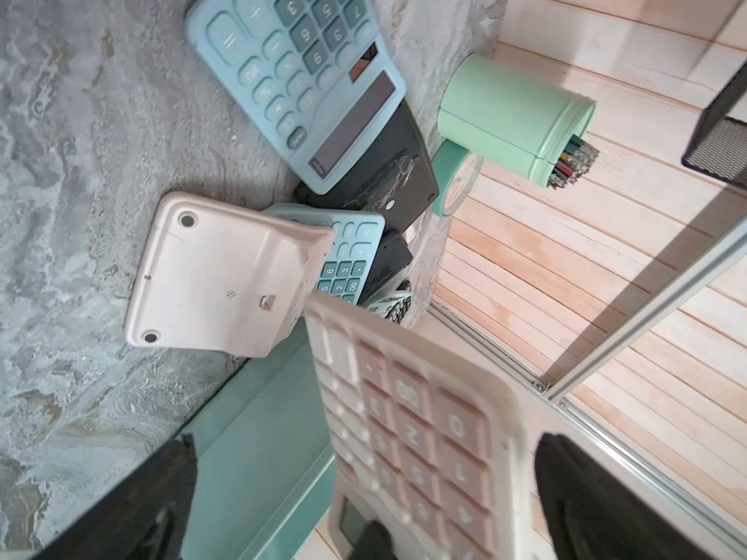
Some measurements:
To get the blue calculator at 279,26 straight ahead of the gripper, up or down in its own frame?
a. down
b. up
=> b
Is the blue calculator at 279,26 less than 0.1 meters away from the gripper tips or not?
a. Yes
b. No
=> b
